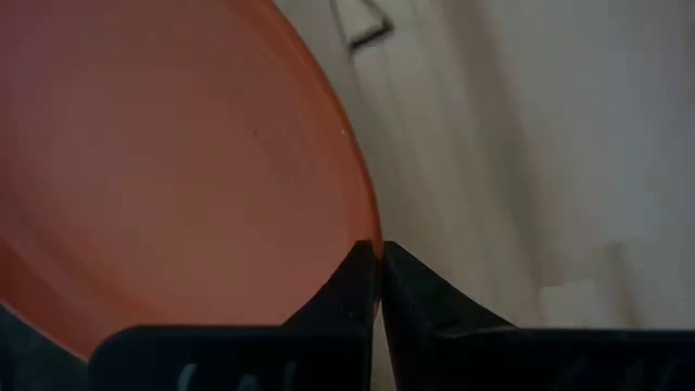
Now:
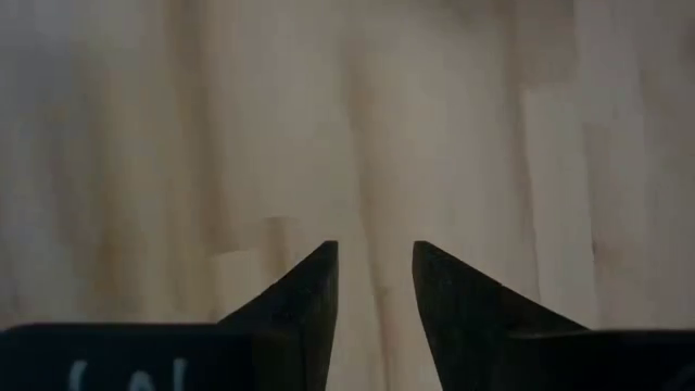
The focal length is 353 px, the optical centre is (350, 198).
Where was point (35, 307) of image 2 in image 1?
[375, 346]
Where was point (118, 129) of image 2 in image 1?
[430, 175]
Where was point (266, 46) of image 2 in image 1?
[588, 53]
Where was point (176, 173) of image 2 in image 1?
[497, 209]
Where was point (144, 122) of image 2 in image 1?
[456, 163]
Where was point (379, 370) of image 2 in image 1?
out of view
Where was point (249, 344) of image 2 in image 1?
on the gripper
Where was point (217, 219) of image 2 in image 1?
[551, 252]
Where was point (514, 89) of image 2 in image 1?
out of view
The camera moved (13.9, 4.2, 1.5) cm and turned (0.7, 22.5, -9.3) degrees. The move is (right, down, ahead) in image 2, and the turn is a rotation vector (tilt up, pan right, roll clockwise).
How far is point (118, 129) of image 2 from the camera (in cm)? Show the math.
Same point in image 1: (430, 175)
Lens distortion: small
Without the rotation = (430, 175) rotated by (-0.7, -22.5, 9.3) degrees = (292, 181)
Disparity in x = 292 - 118 = 174 px
Pixels from centre = 292 - 350 = -58 px
Depth = (focal length * move right - pixels from centre * move ahead) / disparity = (353 * 13.9 - (-58) * 1.5) / 174 = (4906.7 - (-87)) / 174 = 4993.7 / 174 = 28.7 cm
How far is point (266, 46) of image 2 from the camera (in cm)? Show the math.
Same point in image 1: (588, 53)
Lens distortion: small
Without the rotation = (588, 53) rotated by (-0.7, -22.5, 9.3) degrees = (437, 105)
Disparity in x = 437 - 266 = 171 px
Pixels from centre = 437 - 350 = 87 px
Depth = (focal length * move right - pixels from centre * move ahead) / disparity = (353 * 13.9 - 87 * 1.5) / 171 = (4906.7 - 130.5) / 171 = 4776.2 / 171 = 27.9 cm
